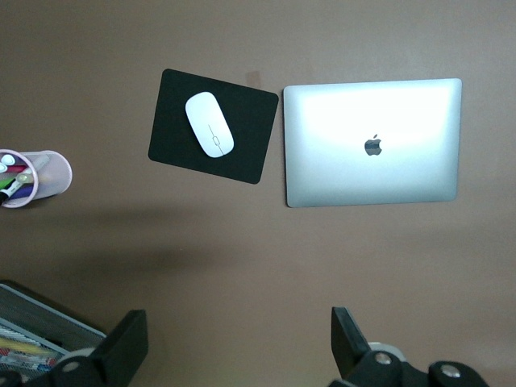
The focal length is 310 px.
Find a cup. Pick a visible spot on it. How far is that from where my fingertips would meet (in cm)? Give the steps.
Where the fingertips would meet: pixel (240, 315), depth ≈ 16.4 cm
Cup: pixel (52, 177), depth ≈ 51.7 cm
Ahead = object depth − fingertip depth = 51.7 − 16.4 = 35.3 cm
Right of the fingertips ≈ -33.7 cm
Down from the fingertips ≈ -9.4 cm
Straight-line distance = √(ahead² + right² + down²) = √(35.3² + (-33.7)² + (-9.4)²) = 49.7 cm
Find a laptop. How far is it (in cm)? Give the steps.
Position in the image: (372, 143)
Edges: (286, 147), (459, 139)
Span in pixels = √((459 − 286)² + (147 − 139)²) = 173 px
Physical span ≈ 30.1 cm
Distance = focal length × physical span ÷ span in pixels = 310 × 30.1 ÷ 173 = 53.9 cm
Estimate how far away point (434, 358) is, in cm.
61.0
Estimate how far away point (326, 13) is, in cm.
51.6
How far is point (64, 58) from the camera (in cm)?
53.4
